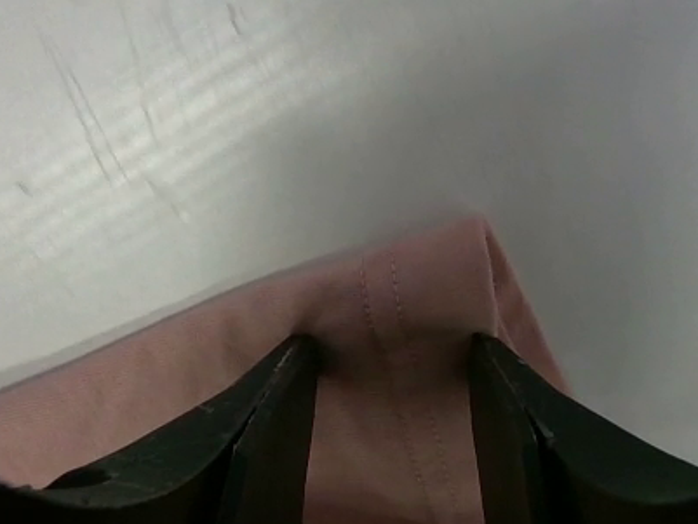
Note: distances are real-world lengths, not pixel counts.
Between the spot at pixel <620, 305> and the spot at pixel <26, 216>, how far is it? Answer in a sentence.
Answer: The real-world distance between the spot at pixel <26, 216> and the spot at pixel <620, 305> is approximately 12.8 cm.
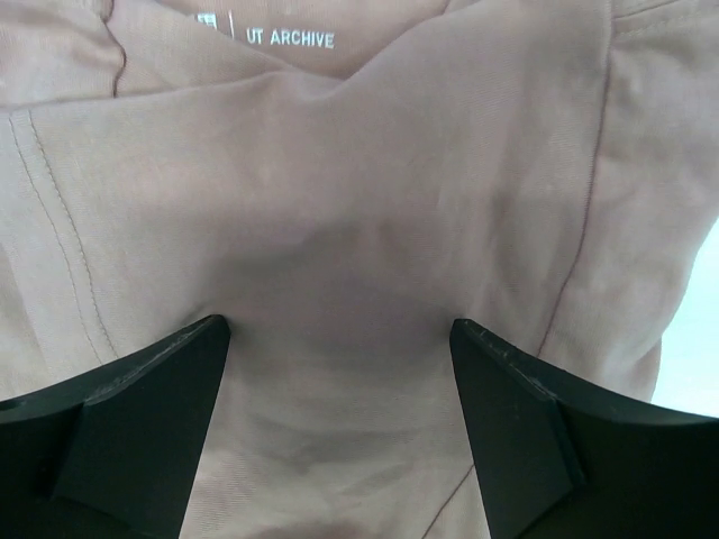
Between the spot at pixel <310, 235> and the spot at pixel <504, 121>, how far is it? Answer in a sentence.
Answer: The real-world distance between the spot at pixel <504, 121> and the spot at pixel <310, 235> is approximately 7.2 cm.
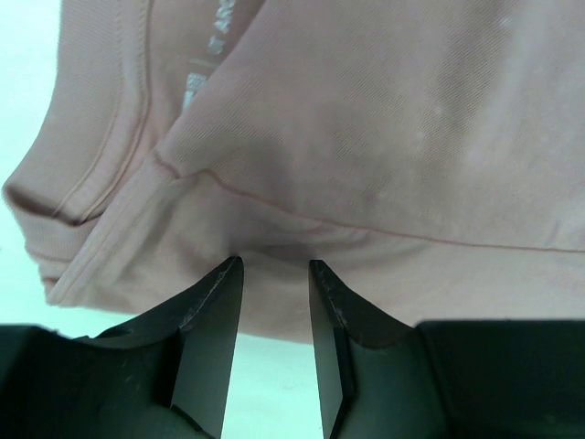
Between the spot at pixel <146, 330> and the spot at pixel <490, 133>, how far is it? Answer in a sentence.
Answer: The real-world distance between the spot at pixel <490, 133> and the spot at pixel <146, 330> is approximately 12.6 cm.
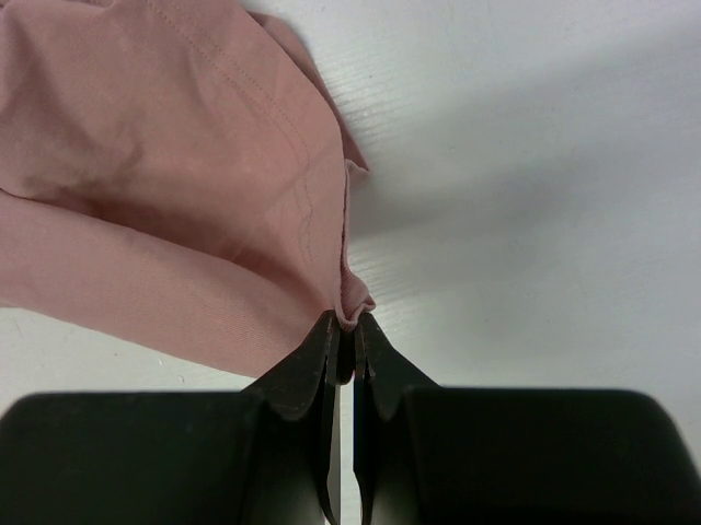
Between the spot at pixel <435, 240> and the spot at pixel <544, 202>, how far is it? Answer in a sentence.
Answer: The real-world distance between the spot at pixel <544, 202> and the spot at pixel <435, 240> is approximately 5.4 cm.
